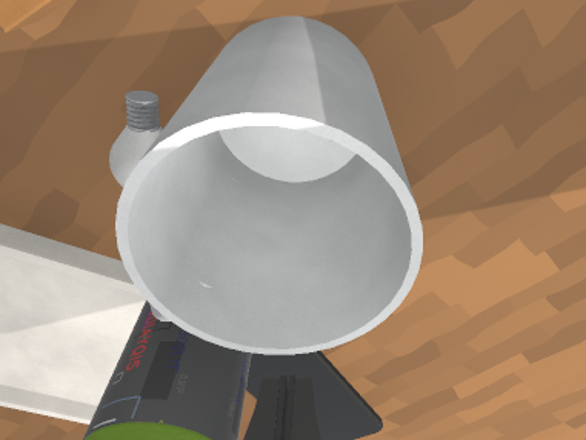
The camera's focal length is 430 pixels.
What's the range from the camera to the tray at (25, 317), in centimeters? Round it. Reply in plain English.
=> The camera sees the tray at (25, 317) at a depth of 30 cm.
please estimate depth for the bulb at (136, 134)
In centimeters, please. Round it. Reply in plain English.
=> Looking through the camera, the bulb at (136, 134) is about 20 cm away.
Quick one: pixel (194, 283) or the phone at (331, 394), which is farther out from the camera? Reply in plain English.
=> Between the phone at (331, 394) and pixel (194, 283), the one lying at greater depth is the phone at (331, 394).
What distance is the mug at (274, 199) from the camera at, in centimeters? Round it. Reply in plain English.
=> Relative to the camera, the mug at (274, 199) sits at a depth of 21 cm.
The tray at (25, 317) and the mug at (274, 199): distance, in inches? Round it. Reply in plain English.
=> The mug at (274, 199) lies at a distance from the tray at (25, 317) of about 8 in.
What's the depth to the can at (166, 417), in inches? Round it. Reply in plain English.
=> Along the camera's viewing axis, the can at (166, 417) is 6 in out.
